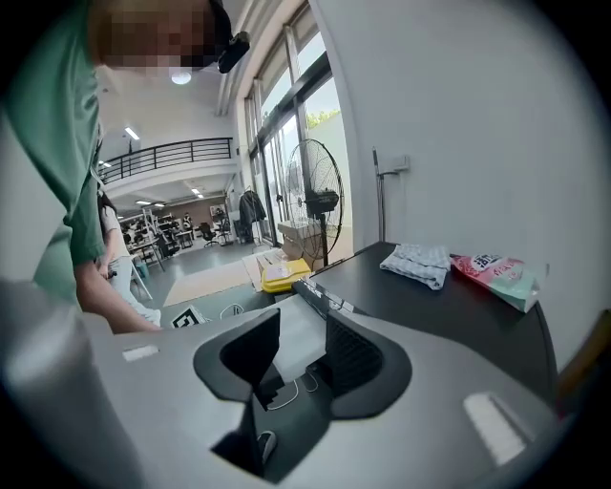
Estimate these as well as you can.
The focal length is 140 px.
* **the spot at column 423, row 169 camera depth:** 0.550 m
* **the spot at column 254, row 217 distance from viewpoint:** 2.960 m
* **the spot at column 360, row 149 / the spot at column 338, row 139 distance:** 0.601 m
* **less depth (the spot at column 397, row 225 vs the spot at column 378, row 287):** The spot at column 378, row 287
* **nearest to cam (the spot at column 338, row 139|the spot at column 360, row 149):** The spot at column 360, row 149
